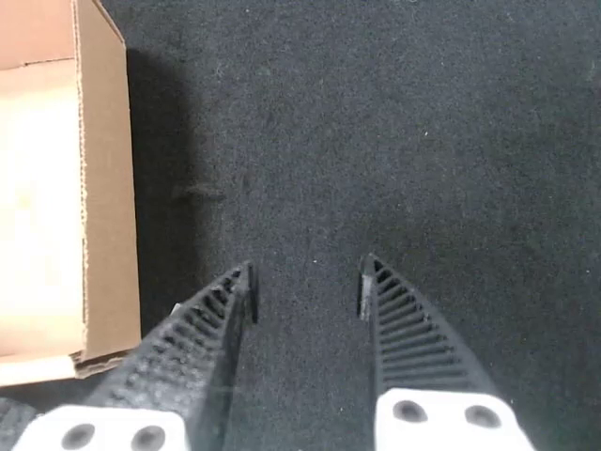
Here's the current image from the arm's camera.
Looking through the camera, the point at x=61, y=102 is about 20 cm away.
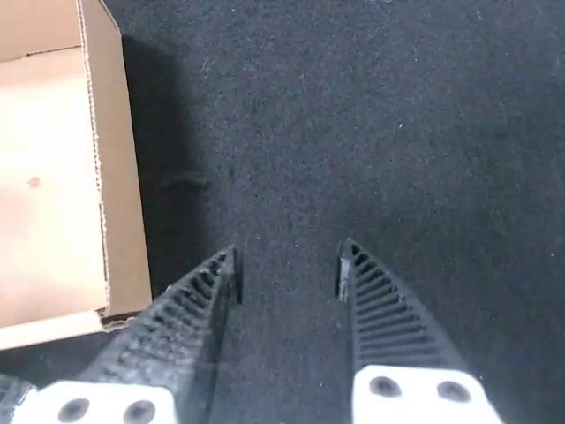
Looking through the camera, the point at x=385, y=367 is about 8 cm away.
